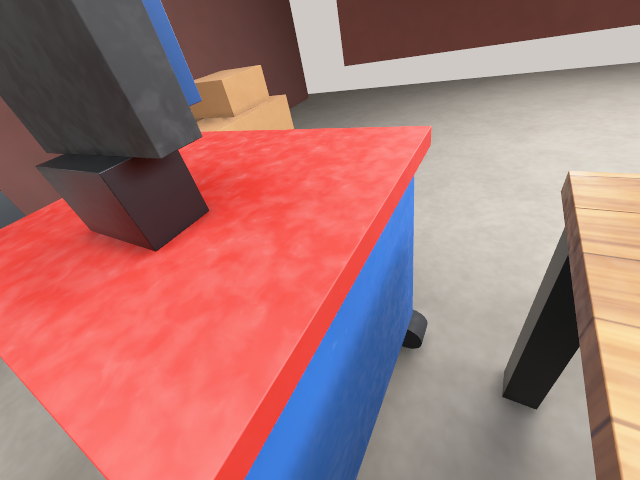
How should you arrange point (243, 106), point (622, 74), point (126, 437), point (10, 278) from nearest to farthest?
1. point (126, 437)
2. point (10, 278)
3. point (243, 106)
4. point (622, 74)

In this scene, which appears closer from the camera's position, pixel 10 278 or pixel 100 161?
pixel 100 161

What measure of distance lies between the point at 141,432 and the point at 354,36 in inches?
334.67

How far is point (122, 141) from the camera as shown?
16.19 inches

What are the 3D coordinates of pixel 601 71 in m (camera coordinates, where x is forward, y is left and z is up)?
(3.386, -3.363, 2.013)

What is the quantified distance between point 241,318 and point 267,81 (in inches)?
190.04

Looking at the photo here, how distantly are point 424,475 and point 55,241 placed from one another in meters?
1.18

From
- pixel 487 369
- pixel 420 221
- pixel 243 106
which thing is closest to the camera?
pixel 487 369

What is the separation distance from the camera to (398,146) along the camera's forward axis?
63.8cm

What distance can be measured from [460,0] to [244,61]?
15.780 ft

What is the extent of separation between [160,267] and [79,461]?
125.4cm

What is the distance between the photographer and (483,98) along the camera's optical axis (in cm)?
345.2

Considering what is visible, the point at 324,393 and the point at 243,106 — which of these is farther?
the point at 243,106

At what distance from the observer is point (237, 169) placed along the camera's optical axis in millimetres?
720

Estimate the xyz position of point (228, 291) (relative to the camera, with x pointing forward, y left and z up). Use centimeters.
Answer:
(38.0, 12.3, -6.9)

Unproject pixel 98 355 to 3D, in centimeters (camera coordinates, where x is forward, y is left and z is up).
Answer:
(33.8, 26.4, -13.8)

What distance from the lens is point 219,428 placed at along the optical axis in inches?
9.76

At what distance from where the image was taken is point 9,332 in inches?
15.79

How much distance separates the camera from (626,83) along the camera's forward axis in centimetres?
296.0

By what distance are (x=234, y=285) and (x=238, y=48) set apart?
4442 mm

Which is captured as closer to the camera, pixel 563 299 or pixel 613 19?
pixel 563 299

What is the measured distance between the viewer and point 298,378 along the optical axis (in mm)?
314

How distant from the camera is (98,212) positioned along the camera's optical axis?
0.51 metres
